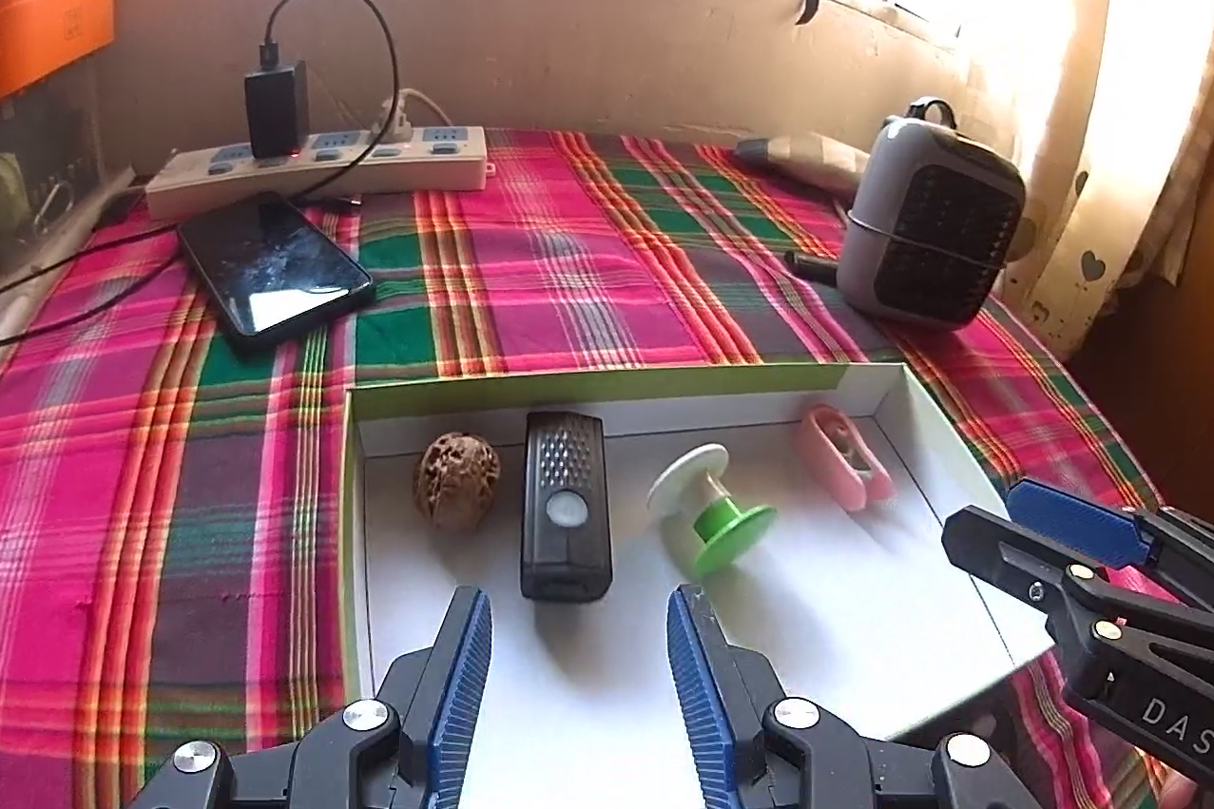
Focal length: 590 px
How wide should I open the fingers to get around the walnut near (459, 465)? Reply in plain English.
The real-world width of the walnut near (459, 465) is close to 2.7 cm.
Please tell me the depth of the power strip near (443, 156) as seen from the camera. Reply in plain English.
The depth at the power strip near (443, 156) is 35.2 cm.
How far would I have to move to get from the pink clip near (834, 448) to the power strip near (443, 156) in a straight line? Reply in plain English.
The vector from the pink clip near (834, 448) to the power strip near (443, 156) has a length of 30.7 cm.
